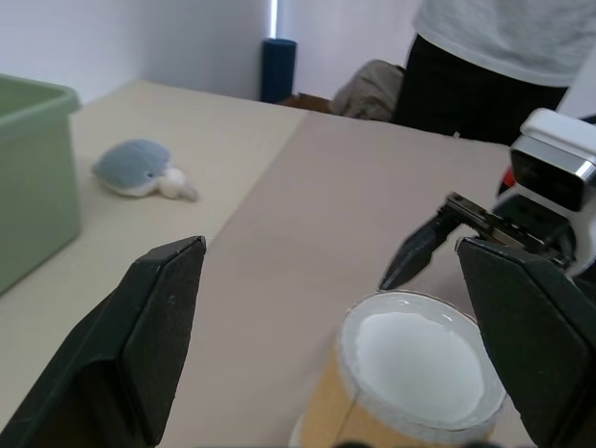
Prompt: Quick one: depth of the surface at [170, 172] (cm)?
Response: That's 45.5 cm.

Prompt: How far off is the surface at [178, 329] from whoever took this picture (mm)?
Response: Depth: 80 mm.

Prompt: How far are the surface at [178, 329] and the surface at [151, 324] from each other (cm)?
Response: I get 1.4 cm.

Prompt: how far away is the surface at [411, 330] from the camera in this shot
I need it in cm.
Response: Estimated at 15.2 cm.

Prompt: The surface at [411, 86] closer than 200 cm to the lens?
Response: Yes

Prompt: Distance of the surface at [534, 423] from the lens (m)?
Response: It's about 0.070 m away.

